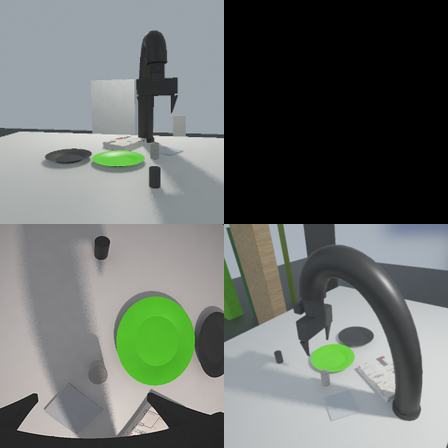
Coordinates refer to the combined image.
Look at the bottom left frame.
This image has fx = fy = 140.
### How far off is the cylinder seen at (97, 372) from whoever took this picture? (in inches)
9

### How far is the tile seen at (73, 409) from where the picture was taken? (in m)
0.28

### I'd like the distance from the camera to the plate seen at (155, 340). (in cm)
31

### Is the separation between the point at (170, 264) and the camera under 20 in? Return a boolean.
true

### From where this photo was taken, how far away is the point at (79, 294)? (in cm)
29

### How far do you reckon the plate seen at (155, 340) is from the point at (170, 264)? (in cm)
21

